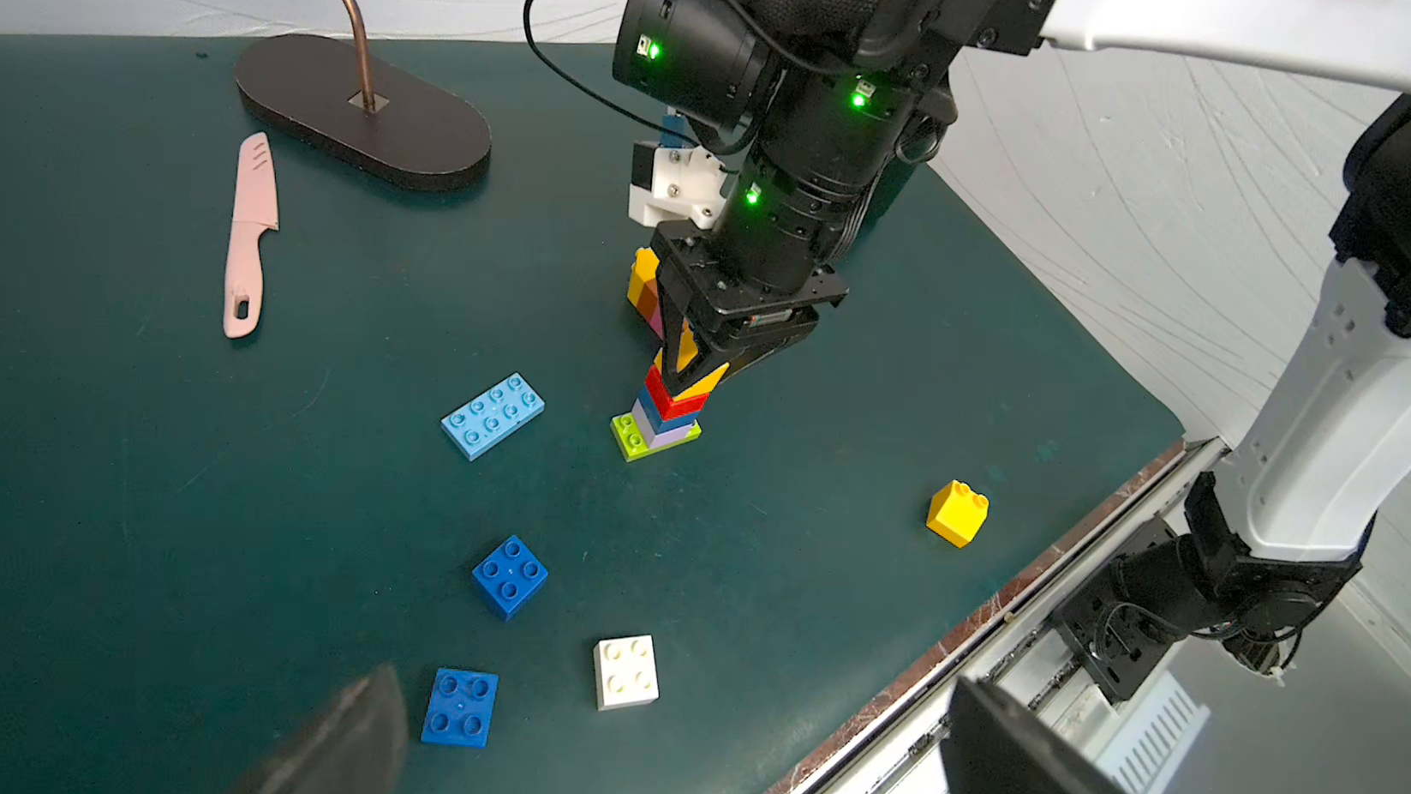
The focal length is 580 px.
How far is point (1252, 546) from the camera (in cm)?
36.8
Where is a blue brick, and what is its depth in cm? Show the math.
Pixel: (481, 423)
Edges: (455, 442), (531, 388)
Size in the image = sqrt((531 - 455)^2 + (442 - 388)^2) = 93 px
Real size: about 6.2 cm
Depth = focal length * real size / size in the image = 580 * 6.2 / 93 = 38.7 cm
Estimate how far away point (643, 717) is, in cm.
33.3
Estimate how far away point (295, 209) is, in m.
0.447
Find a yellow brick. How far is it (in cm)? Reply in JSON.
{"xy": [955, 520], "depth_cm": 44.8}
